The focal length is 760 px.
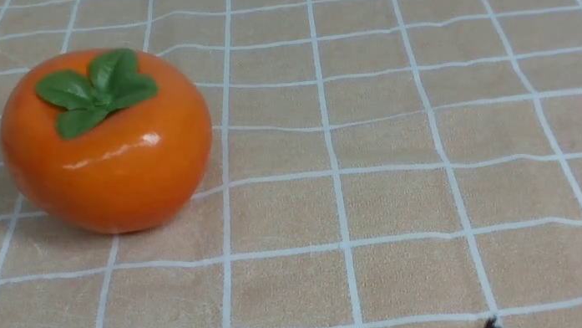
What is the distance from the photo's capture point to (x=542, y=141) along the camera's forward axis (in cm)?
33.5

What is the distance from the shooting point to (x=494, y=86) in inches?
14.49

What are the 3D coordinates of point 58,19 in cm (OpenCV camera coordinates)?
(-14.3, -8.9, 46.5)

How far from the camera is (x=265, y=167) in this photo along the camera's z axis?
1.112 ft

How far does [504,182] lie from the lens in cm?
31.7

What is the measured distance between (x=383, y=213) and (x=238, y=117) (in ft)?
0.317

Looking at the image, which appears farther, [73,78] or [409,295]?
[73,78]

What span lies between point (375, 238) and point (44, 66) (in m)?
0.154

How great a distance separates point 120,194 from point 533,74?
0.208 meters

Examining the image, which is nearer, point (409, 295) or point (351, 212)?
point (409, 295)

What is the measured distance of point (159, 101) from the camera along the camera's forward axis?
0.292 meters

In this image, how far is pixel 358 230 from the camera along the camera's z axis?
0.304 m

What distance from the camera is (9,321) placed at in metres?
0.285

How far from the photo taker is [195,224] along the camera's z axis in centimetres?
31.7

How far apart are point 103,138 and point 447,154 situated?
148mm

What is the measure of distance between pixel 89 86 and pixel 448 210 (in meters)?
0.153

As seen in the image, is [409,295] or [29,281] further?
[29,281]

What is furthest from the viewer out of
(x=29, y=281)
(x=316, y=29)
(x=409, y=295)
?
(x=316, y=29)

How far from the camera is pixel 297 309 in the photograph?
276 mm

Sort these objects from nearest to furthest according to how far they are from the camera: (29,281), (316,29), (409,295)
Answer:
(409,295), (29,281), (316,29)

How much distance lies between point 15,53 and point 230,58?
5.17 inches

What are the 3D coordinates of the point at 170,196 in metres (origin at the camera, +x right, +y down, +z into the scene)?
(-0.047, 0.013, 0.294)

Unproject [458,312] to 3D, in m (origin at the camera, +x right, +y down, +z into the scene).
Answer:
(0.059, 0.053, 0.269)
